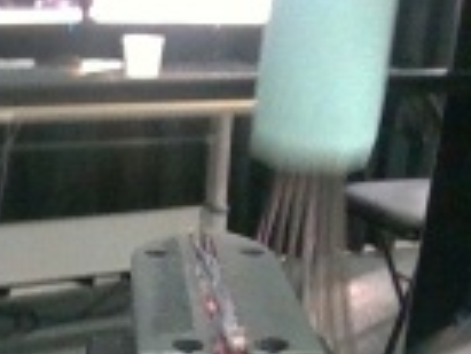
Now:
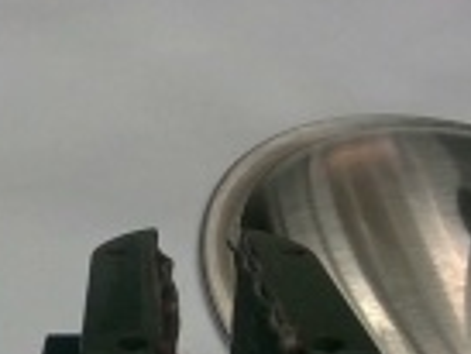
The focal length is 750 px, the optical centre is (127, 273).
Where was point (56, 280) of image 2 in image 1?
out of view
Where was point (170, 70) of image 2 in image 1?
out of view
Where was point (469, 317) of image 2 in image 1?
out of view
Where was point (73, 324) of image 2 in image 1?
out of view
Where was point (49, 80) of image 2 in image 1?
out of view
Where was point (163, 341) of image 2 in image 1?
on the gripper
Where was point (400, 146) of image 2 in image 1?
out of view
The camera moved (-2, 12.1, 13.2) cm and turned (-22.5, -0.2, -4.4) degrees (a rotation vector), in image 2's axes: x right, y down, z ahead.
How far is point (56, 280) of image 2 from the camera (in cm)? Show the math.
Match in image 1: out of view, so can't triangulate
Depth by eye ≈ 17.1 cm
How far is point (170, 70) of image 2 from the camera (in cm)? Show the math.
Match in image 1: out of view, so can't triangulate
Depth by eye ≈ 24.7 cm
